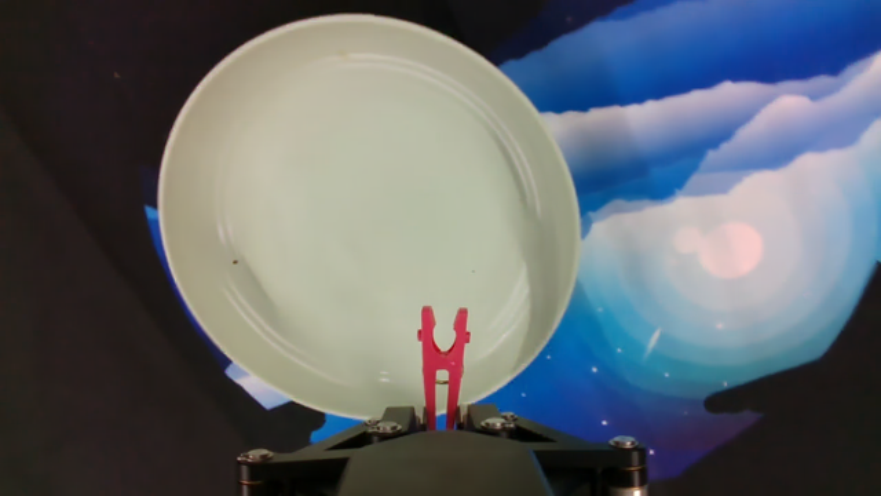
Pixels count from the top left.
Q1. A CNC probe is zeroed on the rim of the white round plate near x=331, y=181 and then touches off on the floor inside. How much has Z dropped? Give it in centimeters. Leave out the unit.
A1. 2.6

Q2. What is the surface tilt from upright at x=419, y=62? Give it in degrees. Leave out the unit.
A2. 46

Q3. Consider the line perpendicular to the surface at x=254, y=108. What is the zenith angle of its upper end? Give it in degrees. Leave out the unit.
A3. 34

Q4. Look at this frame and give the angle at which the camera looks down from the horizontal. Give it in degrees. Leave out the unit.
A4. 67

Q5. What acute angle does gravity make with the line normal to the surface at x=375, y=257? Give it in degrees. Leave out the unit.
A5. 1

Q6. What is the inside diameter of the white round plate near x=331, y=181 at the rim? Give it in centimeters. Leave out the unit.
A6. 19.1

